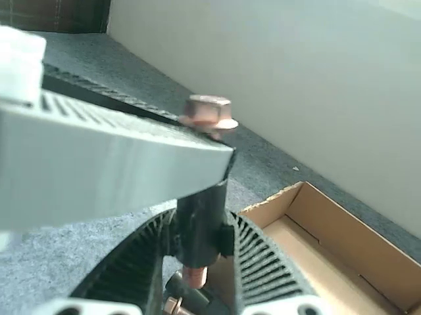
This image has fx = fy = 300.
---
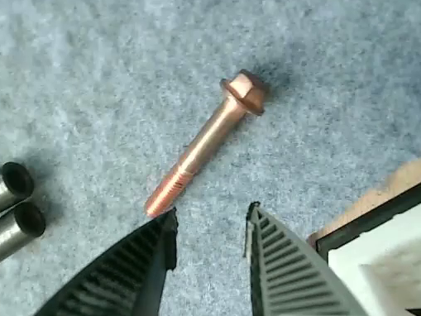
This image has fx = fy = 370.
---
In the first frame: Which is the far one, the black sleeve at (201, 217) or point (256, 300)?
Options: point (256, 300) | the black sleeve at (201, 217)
the black sleeve at (201, 217)
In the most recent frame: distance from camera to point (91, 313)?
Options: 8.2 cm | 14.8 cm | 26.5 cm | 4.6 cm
8.2 cm
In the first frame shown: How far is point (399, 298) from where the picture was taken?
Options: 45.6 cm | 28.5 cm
28.5 cm
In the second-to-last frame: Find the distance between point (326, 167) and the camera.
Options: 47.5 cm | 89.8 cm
47.5 cm
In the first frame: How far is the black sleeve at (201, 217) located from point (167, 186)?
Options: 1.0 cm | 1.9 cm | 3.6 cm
3.6 cm
